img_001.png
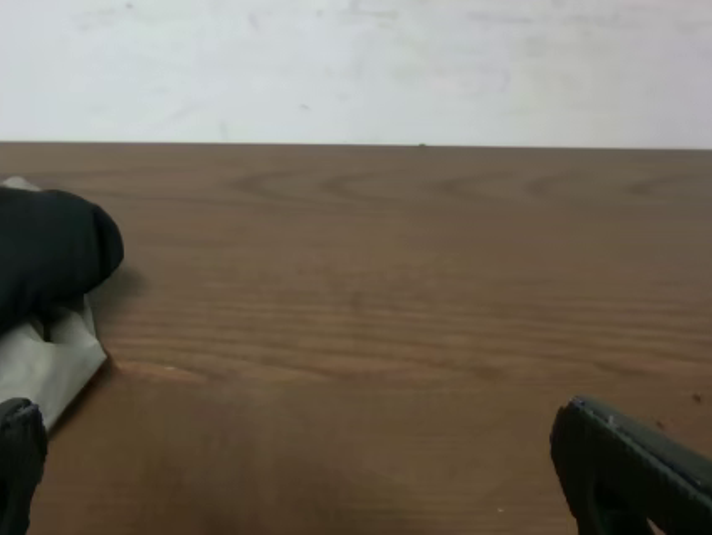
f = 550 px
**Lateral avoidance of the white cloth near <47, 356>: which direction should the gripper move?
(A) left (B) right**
(B) right

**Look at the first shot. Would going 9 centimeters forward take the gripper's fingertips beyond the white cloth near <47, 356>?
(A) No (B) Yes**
(A) No

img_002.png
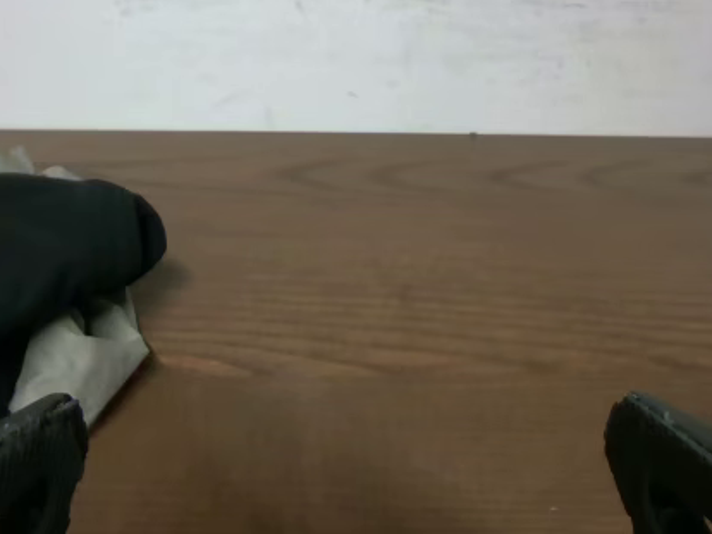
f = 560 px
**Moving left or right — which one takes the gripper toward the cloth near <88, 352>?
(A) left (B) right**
(A) left

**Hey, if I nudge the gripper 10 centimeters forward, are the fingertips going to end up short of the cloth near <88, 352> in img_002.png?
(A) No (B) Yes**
(B) Yes

